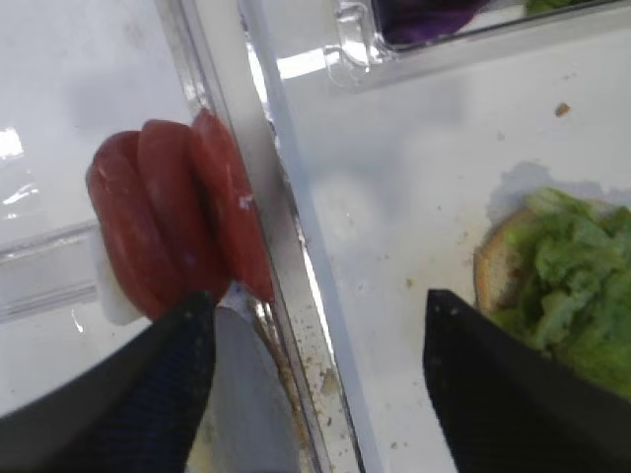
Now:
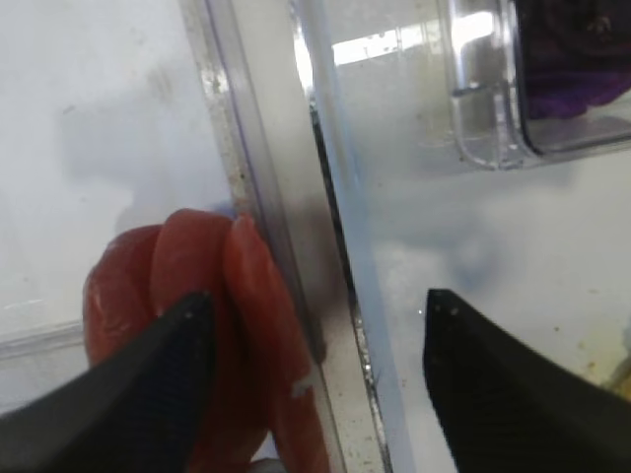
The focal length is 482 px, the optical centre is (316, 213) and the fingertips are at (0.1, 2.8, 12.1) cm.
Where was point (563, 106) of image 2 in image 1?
[421, 35]
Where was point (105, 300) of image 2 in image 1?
[106, 166]
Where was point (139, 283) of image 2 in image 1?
[130, 155]
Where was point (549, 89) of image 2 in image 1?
[411, 23]
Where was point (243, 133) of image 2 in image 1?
[199, 59]
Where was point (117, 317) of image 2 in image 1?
[116, 176]
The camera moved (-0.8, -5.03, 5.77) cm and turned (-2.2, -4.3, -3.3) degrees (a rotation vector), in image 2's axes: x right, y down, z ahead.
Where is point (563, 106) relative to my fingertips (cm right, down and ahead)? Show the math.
In image 1: (421, 35)
Lens distortion: small
Corrected for the turn = (421, 35) rotated by (2.2, 4.3, 3.3) degrees = (473, 17)
Shift in x = 473 − 563 = -90 px
Pixels from centre = 473 − 316 = 157 px
Depth = (focal length × move right − pixels from centre × move ahead) ÷ shift = (482 × (-0.8) − 157 × 5.77) ÷ (-90) = (-385.6 − 905.89) ÷ (-90) = -1291.49 ÷ (-90) = 14.3 cm
Right of the camera = (x − centre x) × depth ÷ focal length = (563 − 316) × 14.3 ÷ 482 = 7.3 cm
Down from the camera = (y − centre y) × depth ÷ focal length = (106 − 213) × 14.3 ÷ 482 = -3.2 cm
Offset = (right, down, depth) − fingertips = (7.3, -3.2, 14.3) − (0.1, 2.8, 12.1) = (7.2, -6.0, 2.2) cm
Between the fingers? no
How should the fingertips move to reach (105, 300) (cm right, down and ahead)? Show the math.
In image 1: (106, 166)
Lens distortion: small
Corrected for the turn = (106, 166) rotated by (2.2, 4.3, 3.3) degrees = (150, 138)
Shift in y = 138 − 300 = -162 px
Pixels from centre = 138 − 213 = -75 px
Depth = (focal length × move down − pixels from centre × move ahead) ÷ shift = (482 × (-5.03) − (-75) × 5.77) ÷ (-162) = (-2424.46 − (-432.75)) ÷ (-162) = -1991.71 ÷ (-162) = 12.3 cm
Right of the camera = (x − centre x) × depth ÷ focal length = (105 − 316) × 12.3 ÷ 482 = -5.4 cm
Down from the camera = (y − centre y) × depth ÷ focal length = (300 − 213) × 12.3 ÷ 482 = 2.2 cm
Offset = (right, down, depth) − fingertips = (-5.4, 2.2, 12.3) − (0.1, 2.8, 12.1) = (-5.5, -0.6, 0.2) cm
Between the fingers? no
